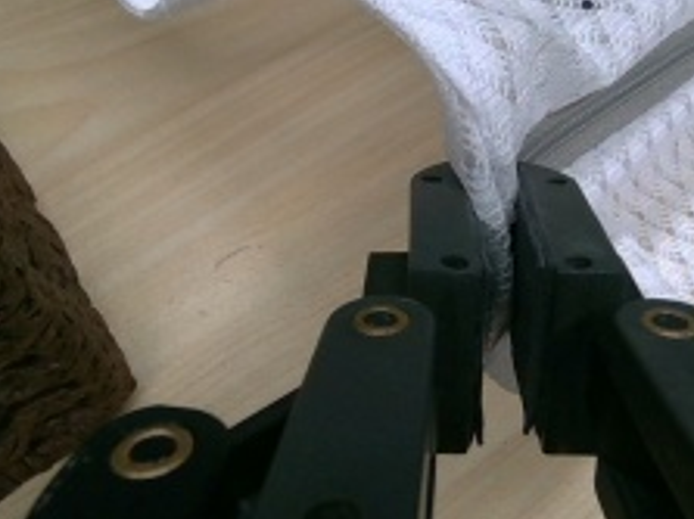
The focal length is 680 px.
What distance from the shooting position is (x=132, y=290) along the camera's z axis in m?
0.17

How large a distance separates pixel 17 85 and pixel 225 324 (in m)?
0.09

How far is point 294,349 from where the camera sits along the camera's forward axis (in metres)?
0.16

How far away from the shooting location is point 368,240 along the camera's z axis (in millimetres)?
171

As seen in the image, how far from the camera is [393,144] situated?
18.3 cm

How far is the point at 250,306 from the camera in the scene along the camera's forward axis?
165 millimetres

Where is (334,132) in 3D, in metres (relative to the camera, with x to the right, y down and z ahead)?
(-0.003, -0.035, 0.185)

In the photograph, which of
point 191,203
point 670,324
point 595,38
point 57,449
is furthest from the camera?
point 191,203

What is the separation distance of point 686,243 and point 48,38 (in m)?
0.18

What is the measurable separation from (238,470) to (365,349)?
0.02 m

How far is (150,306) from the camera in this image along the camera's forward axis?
0.17 meters

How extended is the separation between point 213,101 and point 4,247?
10.2cm

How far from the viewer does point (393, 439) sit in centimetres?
5.9

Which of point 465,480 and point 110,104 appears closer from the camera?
point 465,480

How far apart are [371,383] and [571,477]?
10.0 cm

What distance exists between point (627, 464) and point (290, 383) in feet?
0.31

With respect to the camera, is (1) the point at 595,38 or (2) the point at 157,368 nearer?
(1) the point at 595,38

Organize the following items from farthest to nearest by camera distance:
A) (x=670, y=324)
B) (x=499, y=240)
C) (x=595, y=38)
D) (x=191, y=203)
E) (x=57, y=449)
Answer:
1. (x=191, y=203)
2. (x=57, y=449)
3. (x=595, y=38)
4. (x=499, y=240)
5. (x=670, y=324)

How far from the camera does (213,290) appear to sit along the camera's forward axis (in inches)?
6.55

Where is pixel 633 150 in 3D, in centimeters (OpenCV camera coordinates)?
(6.5, -2.5, 14.4)

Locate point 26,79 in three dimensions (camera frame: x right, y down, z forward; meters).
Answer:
(-0.085, -0.049, 0.192)

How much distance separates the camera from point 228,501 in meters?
0.07

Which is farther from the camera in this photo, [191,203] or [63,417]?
[191,203]
